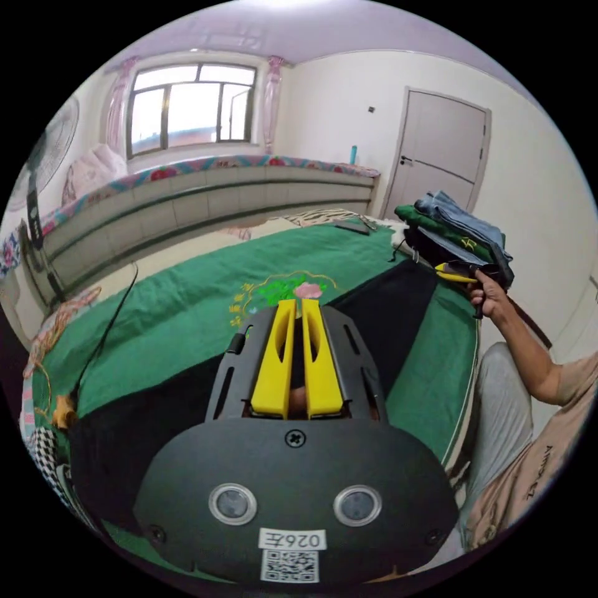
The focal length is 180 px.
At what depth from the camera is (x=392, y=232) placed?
2.653 feet

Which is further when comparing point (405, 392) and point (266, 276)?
point (266, 276)

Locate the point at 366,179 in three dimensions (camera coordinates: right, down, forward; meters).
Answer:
(0.837, -1.610, 1.841)

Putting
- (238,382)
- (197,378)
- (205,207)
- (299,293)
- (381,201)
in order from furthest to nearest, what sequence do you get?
(381,201)
(205,207)
(299,293)
(197,378)
(238,382)

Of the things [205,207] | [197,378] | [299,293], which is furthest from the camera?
[205,207]

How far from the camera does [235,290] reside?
405mm

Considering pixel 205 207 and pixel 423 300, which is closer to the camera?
pixel 423 300

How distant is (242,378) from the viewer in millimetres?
70

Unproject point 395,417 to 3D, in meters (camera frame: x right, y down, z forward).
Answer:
(0.152, 0.182, 0.227)

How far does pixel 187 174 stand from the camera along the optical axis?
740mm

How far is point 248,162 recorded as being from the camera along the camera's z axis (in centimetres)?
94.6

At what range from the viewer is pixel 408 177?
1.660 m

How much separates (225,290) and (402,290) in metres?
0.469

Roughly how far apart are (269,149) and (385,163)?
2.247 metres

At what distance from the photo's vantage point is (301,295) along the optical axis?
0.408 m

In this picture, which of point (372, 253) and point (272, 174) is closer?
point (372, 253)

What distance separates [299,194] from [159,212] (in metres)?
1.133

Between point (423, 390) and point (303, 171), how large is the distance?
65.19 inches

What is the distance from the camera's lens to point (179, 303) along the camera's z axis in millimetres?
357

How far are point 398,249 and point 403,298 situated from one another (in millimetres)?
355

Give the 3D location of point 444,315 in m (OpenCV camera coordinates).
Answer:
(0.405, 0.031, 0.400)

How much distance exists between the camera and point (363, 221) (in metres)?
0.876

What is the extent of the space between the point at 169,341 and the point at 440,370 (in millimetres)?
556
